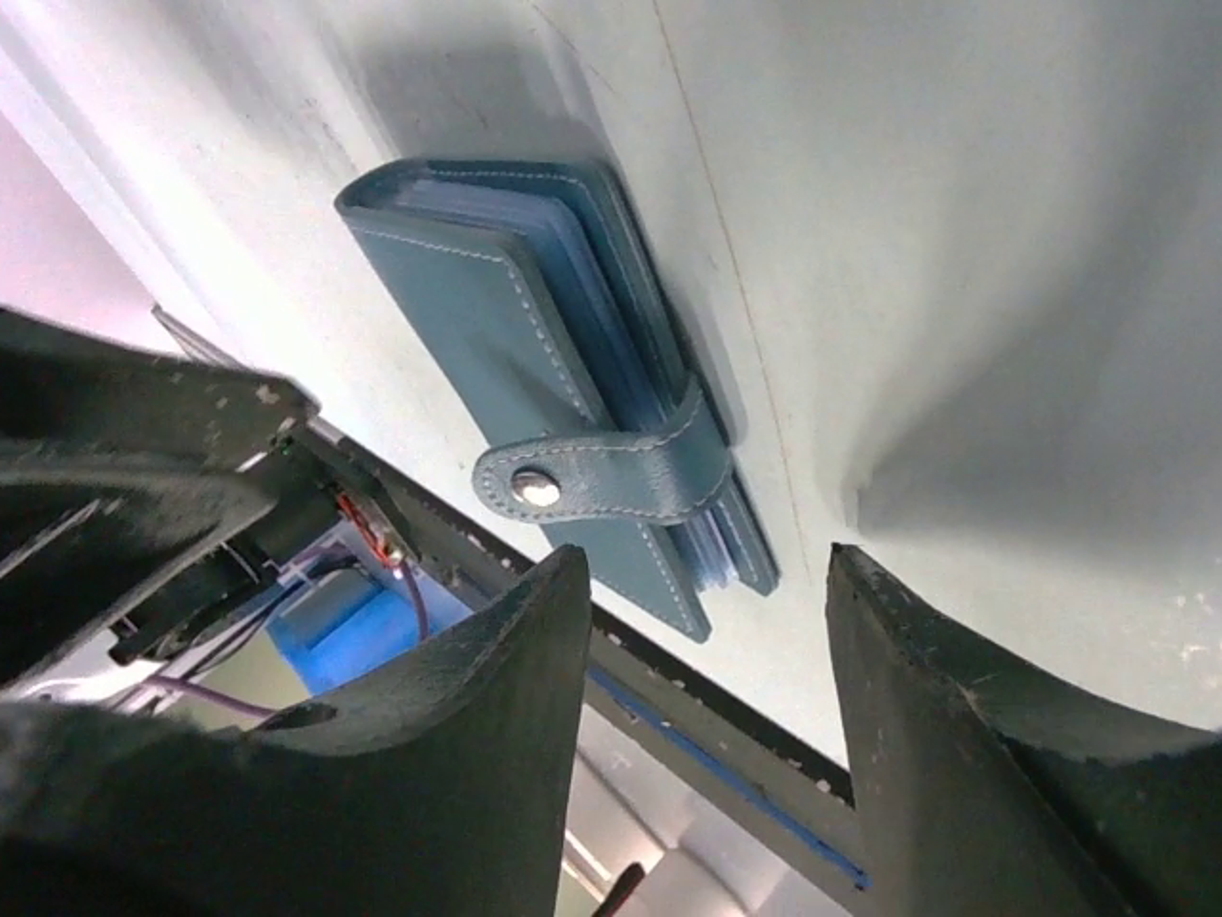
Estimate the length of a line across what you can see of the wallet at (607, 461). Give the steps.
True size: about 11.6 cm
Edge pixels: (461, 160), (693, 638)
Size in the image = sqrt((693 - 461)^2 + (638 - 160)^2) = 531 px
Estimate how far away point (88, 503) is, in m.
0.18
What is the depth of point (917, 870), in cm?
8.3
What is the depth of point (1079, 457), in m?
0.10
